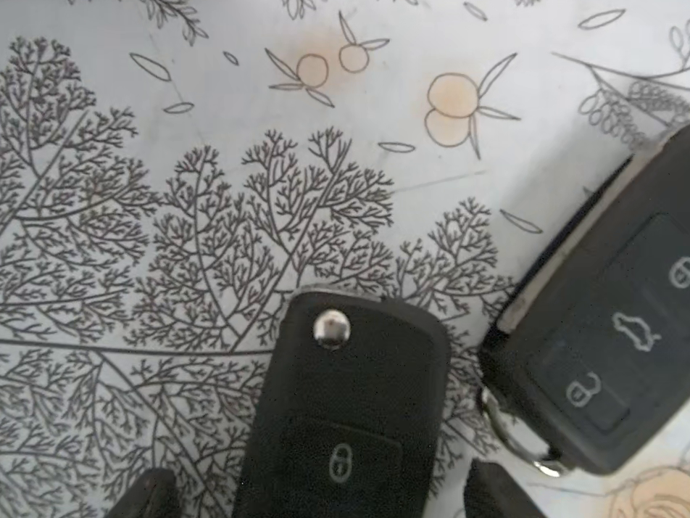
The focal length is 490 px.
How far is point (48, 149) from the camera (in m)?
0.099
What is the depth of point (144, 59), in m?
0.101
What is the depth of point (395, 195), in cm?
10.4
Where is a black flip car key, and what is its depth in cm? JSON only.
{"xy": [333, 487], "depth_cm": 8.6}
